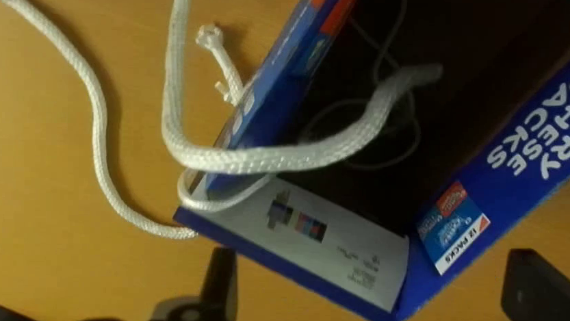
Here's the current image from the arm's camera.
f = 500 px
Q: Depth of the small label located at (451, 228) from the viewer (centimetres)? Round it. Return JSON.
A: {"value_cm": 32}
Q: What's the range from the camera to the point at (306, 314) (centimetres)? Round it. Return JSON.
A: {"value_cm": 62}
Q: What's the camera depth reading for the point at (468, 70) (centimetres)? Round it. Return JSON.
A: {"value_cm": 47}
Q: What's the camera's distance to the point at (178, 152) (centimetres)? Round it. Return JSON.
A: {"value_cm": 29}
